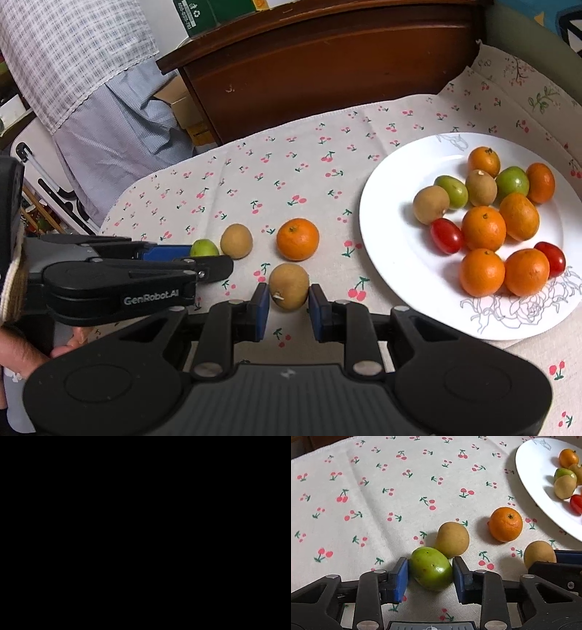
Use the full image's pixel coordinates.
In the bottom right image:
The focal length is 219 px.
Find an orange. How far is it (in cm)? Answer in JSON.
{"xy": [505, 524], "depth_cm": 18.0}
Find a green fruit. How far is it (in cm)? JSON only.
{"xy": [431, 572], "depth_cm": 14.7}
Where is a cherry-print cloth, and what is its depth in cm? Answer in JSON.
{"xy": [373, 498], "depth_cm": 21.5}
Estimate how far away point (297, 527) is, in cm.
18.6
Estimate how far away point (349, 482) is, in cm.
22.5
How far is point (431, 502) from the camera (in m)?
0.22
